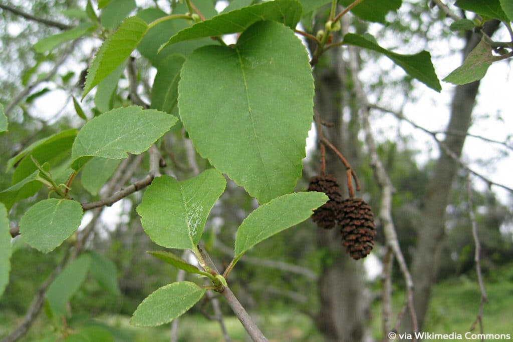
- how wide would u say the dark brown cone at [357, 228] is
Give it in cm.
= 1.3
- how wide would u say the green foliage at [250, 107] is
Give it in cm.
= 4.4
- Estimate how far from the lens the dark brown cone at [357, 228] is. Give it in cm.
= 23.5
